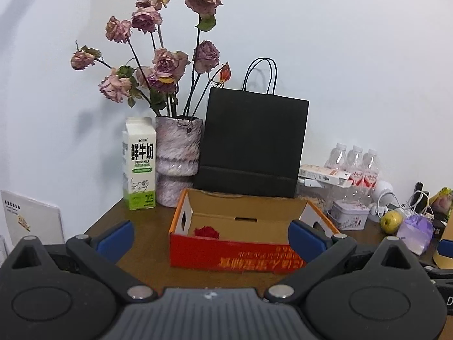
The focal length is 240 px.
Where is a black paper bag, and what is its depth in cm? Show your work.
Pixel: (253, 140)
Endpoints: (205, 124), (303, 141)
Apparent size = sqrt((303 - 205)^2 + (141 - 124)^2) = 99 px
True size ≈ 24.7 cm
Depth = focal length * true size / apparent size = 240 * 24.7 / 99 = 59.9 cm
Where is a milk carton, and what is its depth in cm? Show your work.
Pixel: (140, 132)
Endpoints: (139, 117), (139, 208)
Apparent size = 208 - 117 = 91 px
True size ≈ 23.4 cm
Depth = focal length * true size / apparent size = 240 * 23.4 / 91 = 61.7 cm
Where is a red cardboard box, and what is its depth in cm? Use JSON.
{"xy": [249, 227], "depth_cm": 57.7}
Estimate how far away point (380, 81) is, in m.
0.609
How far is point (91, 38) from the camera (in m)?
0.666
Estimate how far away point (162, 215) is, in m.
0.588
